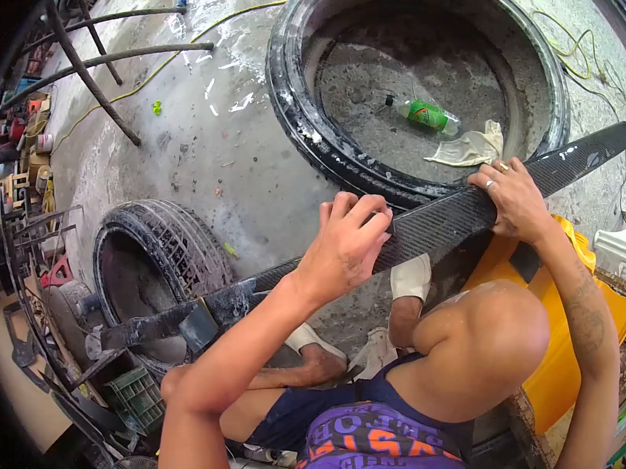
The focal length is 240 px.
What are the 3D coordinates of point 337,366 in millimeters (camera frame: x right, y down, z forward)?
(60, 374, 607)

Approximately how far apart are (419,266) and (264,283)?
0.385m

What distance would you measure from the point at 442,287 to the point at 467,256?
113 mm

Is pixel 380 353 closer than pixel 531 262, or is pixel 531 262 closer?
pixel 531 262

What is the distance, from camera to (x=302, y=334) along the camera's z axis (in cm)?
64.9

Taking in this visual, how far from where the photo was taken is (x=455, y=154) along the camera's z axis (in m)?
0.516

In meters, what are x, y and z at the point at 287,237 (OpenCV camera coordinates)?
(-0.069, 0.010, 0.659)

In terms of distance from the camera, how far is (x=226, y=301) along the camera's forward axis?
40.4 cm

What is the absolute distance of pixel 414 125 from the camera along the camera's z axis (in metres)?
0.525

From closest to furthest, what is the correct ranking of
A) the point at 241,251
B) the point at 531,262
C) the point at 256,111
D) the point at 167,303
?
the point at 531,262 → the point at 256,111 → the point at 241,251 → the point at 167,303

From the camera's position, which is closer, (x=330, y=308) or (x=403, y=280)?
(x=403, y=280)

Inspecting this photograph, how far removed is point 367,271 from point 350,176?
0.145m

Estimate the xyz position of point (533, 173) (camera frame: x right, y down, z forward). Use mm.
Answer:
(333, -96, 242)

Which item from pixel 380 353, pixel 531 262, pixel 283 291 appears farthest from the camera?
pixel 380 353

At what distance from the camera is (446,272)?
1.883 ft

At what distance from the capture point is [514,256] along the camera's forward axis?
344 mm

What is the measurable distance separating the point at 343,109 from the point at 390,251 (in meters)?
0.424

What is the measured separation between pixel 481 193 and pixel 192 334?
573mm

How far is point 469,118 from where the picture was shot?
1.601 ft

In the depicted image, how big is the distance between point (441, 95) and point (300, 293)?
0.609 m

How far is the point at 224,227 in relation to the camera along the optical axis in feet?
2.272

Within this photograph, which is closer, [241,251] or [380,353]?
[380,353]

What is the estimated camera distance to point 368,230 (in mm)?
255
